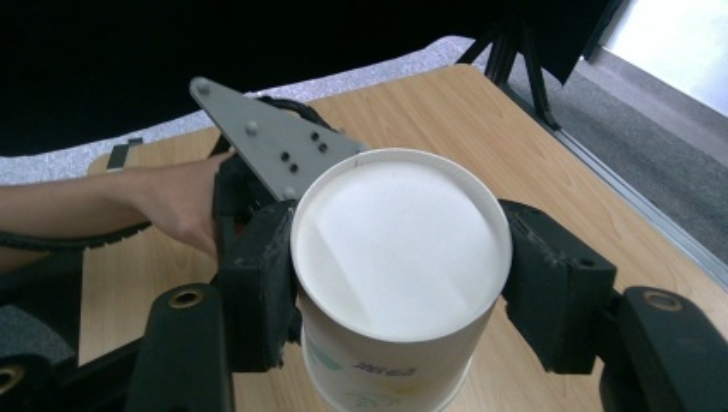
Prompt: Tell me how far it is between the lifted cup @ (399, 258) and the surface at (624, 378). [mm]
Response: approx. 46 mm

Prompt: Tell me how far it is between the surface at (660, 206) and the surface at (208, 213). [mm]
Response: approx. 1425 mm

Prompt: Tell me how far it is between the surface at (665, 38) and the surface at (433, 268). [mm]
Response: approx. 1884 mm

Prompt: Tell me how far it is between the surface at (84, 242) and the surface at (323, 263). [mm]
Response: approx. 299 mm

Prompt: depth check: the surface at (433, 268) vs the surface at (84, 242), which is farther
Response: the surface at (84, 242)

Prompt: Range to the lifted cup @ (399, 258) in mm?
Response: approx. 85 mm

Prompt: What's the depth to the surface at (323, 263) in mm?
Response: approx. 84 mm

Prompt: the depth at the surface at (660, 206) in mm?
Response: approx. 1198 mm

